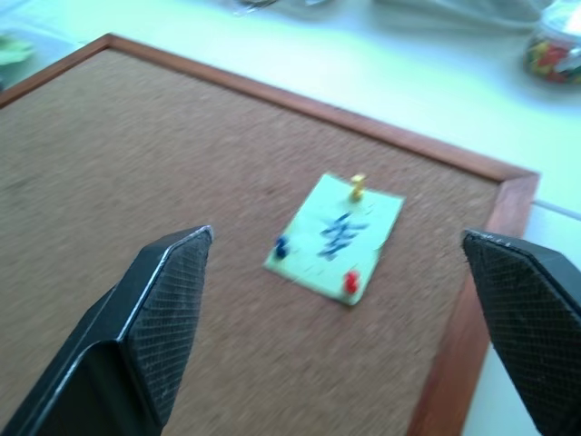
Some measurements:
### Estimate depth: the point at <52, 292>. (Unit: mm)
186mm

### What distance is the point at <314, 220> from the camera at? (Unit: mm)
203mm

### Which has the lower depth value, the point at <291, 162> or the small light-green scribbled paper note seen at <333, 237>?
the small light-green scribbled paper note seen at <333, 237>

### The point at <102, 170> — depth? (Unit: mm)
238mm

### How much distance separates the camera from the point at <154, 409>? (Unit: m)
0.064m

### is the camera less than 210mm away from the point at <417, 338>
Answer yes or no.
yes

